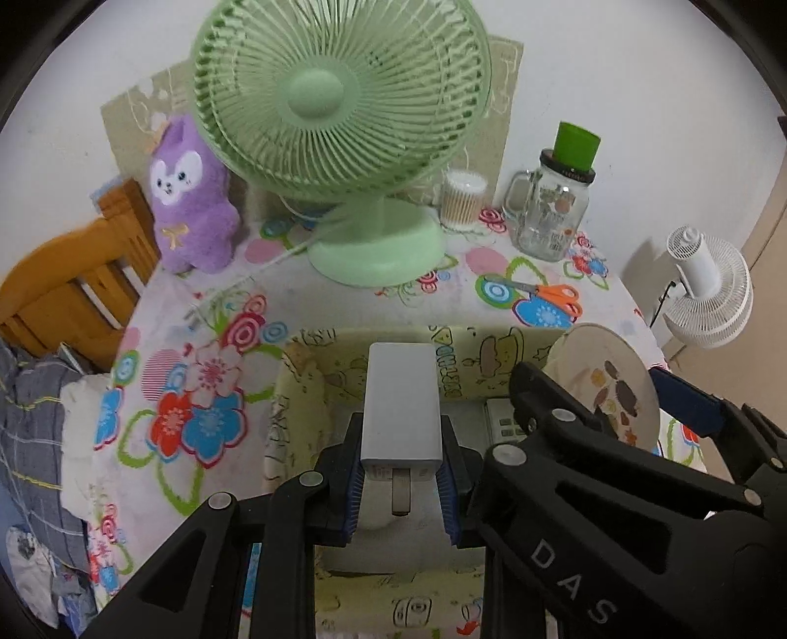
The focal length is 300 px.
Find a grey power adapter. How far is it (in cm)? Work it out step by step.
Position in the image: (402, 405)
Edges: (362, 429), (440, 429)
Apparent size = 440 - 362 = 78 px
Actual size ≈ 2.5 cm
Depth = focal length * actual size / apparent size = 300 * 2.5 / 78 = 9.6 cm
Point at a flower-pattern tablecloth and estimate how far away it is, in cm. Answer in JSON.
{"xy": [197, 384], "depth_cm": 25.2}
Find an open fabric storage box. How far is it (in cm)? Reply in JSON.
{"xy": [306, 392], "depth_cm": 17.3}
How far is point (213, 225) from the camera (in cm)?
30.0
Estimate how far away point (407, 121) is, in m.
0.152
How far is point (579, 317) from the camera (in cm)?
31.3
